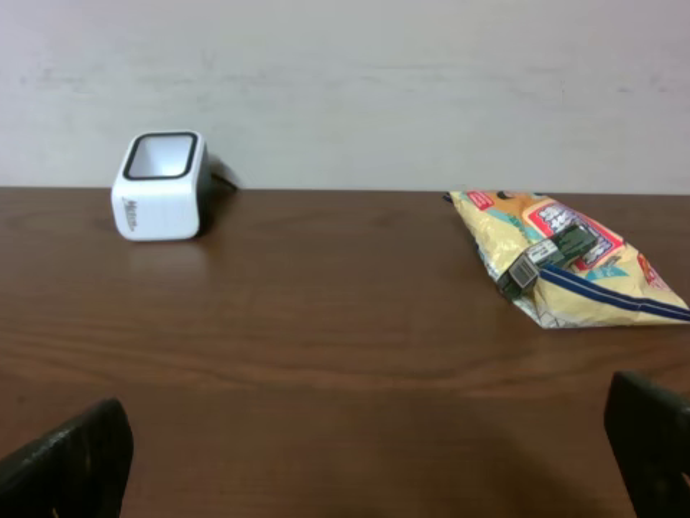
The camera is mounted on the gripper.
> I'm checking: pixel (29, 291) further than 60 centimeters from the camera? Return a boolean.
false
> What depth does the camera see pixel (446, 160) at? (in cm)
Depth: 58.2 centimeters.
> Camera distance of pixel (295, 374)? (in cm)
About 33.8 centimeters from the camera.
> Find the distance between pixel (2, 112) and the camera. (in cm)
Close to 59.6 centimeters.
